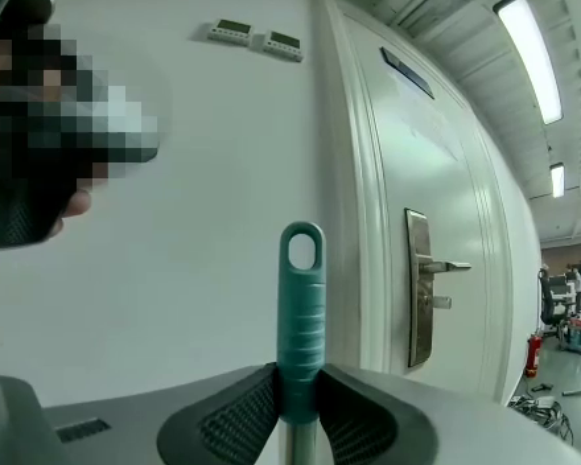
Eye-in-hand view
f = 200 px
**Tell me the depth offset from the spot at pixel (215,246) to the spot at pixel (312,140).
a: 21 centimeters
b: 5 centimeters
c: 10 centimeters**
c

**Tell me whether the spot at pixel (141,358) is closer to the camera than the teal-topped silver mop handle seen at (301,320).
a: Yes
b: No**
b

**What distance is the spot at pixel (292,398) from the camera at?
a: 15 centimeters
b: 8 centimeters
c: 28 centimeters
d: 52 centimeters**
b

**If I'm looking through this camera, how far away is the spot at pixel (167,122)?
a: 41 centimeters
b: 24 centimeters**
b

**Estimate the camera's range to the spot at pixel (380,333).
a: 42 centimeters
b: 19 centimeters
c: 28 centimeters
d: 62 centimeters**
c

**How far would I have to move to get from the teal-topped silver mop handle seen at (301,320) to the spot at pixel (312,140) in a straight line?
a: 12 centimeters
b: 19 centimeters
c: 31 centimeters
d: 52 centimeters**
c

**Using depth, how far is the spot at pixel (205,136) from the spot at pixel (141,358)?
a: 29 centimeters
b: 16 centimeters**
a

